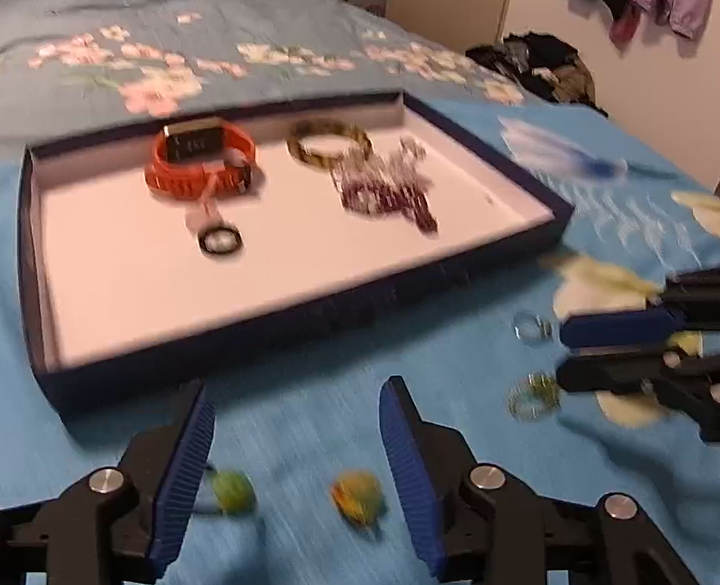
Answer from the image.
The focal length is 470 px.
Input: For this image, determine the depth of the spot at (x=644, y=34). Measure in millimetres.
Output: ~1257 millimetres
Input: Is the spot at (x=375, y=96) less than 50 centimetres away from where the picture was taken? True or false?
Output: True
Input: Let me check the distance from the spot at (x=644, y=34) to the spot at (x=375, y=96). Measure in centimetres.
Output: ~157.0 centimetres
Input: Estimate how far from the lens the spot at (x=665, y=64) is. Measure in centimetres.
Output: ~123.7 centimetres
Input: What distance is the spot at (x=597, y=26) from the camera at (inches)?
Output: ~55.7 inches
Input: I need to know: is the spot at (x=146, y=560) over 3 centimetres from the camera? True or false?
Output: True
